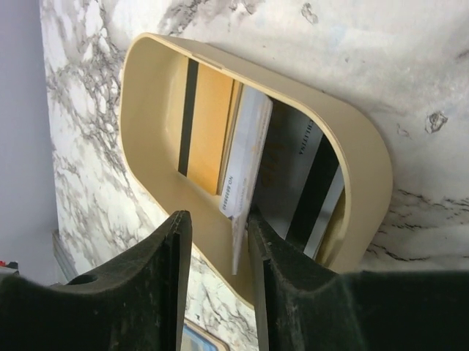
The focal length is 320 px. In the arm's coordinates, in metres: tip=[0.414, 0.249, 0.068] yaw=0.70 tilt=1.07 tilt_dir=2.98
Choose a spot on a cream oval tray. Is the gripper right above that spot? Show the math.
Cream oval tray: pixel (160, 54)
Spot straight below the gripper: (274, 204)
Error right in the image ≈ -0.092 m
Error up in the image ≈ 0.094 m
Image right, in the arm's axes = (cos(yaw), sin(yaw)) = (cos(0.70), sin(0.70)) = (0.765, 0.644)
Image up, in the arm's axes = (-sin(yaw), cos(yaw)) = (-0.644, 0.765)
Move = error right × image right + error up × image up = -0.092 × (0.765, 0.644) + 0.094 × (-0.644, 0.765) = (-0.131, 0.013) m
Goal = tip + move = (0.414, 0.249) + (-0.131, 0.013) = (0.283, 0.262) m
Distance to move = √((-0.131)² + 0.013²) = 0.132 m
Lined up (within 0.02 m)? 0.132 ≥ 0.02, so no
